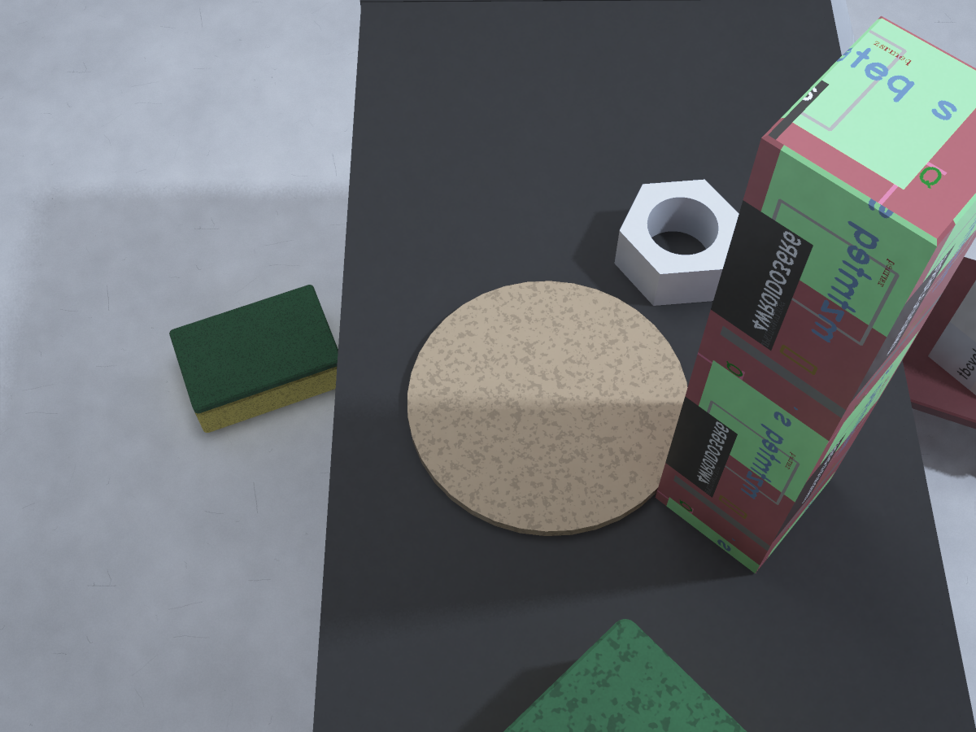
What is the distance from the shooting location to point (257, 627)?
648 mm

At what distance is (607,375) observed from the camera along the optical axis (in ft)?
1.336

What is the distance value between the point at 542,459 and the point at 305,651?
301mm

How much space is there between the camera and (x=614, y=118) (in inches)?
18.42

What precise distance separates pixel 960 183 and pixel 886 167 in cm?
1.4

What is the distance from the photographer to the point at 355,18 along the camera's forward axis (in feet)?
2.851

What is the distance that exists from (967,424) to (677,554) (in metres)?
0.325

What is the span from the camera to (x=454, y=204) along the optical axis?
44.8 cm

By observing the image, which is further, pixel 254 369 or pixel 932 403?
pixel 254 369

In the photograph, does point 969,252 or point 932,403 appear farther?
point 969,252

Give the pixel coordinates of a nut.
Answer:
(681, 215)

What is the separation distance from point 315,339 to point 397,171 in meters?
0.259

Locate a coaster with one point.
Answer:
[546,407]

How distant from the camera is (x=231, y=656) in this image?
25.20 inches

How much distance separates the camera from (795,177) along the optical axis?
23.5 cm

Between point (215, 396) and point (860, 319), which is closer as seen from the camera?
point (860, 319)

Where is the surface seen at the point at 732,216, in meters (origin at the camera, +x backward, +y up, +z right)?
(-0.419, 0.052, 0.085)

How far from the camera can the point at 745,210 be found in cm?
25.3

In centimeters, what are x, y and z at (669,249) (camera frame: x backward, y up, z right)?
(-43.7, 4.2, 6.6)
